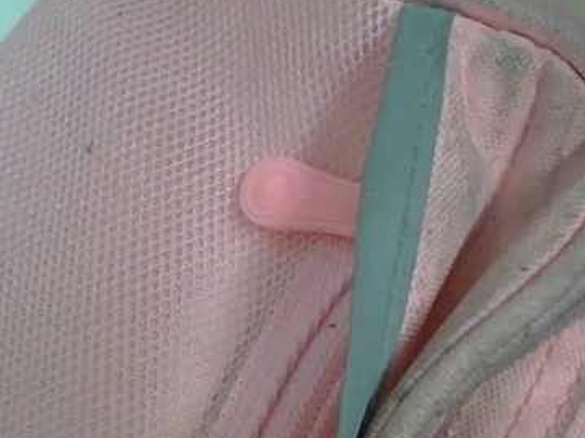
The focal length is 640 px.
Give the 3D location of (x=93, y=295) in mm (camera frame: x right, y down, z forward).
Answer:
(-35, 14, 116)

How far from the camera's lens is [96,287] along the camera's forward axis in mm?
116

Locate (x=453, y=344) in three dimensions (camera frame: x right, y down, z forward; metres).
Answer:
(0.021, 0.017, 0.082)

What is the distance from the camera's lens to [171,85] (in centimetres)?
12.0

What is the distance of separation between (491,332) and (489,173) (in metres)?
0.028

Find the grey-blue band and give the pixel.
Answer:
[393,171]

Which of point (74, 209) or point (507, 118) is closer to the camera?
point (507, 118)

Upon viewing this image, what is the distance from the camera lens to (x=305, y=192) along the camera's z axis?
4.40 inches

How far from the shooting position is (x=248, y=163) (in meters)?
0.116

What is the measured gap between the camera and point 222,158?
117 millimetres

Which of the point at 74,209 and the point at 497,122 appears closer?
the point at 497,122

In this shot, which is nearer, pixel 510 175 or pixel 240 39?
pixel 510 175

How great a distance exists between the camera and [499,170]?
0.098 metres

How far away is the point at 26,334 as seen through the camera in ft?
0.384

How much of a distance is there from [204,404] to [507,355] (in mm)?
54

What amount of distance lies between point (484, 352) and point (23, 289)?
0.083 metres

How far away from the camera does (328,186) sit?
0.111 m
